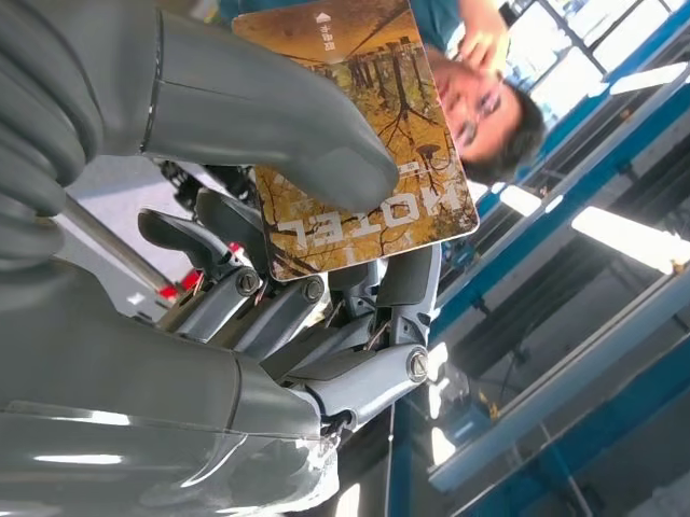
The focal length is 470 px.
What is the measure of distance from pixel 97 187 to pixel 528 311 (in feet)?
10.685

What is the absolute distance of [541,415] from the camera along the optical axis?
242.1 cm

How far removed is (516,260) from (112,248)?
3.646 m

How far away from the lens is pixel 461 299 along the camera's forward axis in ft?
15.623

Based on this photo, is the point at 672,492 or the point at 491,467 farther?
the point at 491,467

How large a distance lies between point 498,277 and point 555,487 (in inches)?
100.87

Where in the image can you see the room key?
[360, 129]

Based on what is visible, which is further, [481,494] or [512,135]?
[481,494]

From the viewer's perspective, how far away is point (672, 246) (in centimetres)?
235.6

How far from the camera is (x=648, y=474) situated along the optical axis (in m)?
1.890

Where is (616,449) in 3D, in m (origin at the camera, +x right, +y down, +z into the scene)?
(1.295, 0.916, 2.089)

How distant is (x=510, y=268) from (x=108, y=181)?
348.3 centimetres

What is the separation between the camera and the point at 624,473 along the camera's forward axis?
6.488 feet

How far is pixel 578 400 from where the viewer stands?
2.355 metres

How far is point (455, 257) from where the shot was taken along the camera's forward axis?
498.6 cm

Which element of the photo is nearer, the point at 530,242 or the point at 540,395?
the point at 540,395

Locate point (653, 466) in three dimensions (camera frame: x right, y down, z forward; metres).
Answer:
(1.351, 0.914, 1.895)

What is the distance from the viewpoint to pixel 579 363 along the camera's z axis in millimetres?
2335
